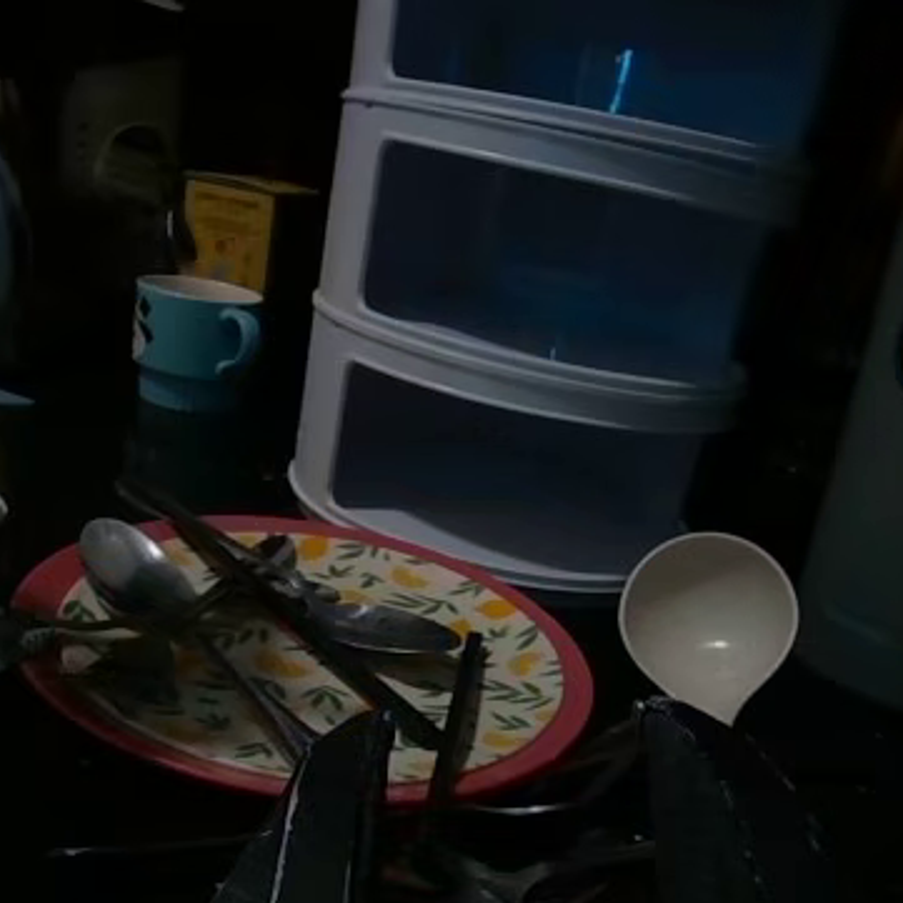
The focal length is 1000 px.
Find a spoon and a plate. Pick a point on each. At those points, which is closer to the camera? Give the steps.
Spoon: pixel (704, 606), depth ~ 42.2 cm
Plate: pixel (198, 731), depth ~ 31.8 cm
Depths: 31.8 < 42.2
Closer to the camera: plate
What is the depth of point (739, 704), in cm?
38.7
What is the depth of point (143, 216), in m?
0.71
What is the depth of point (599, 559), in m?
0.50
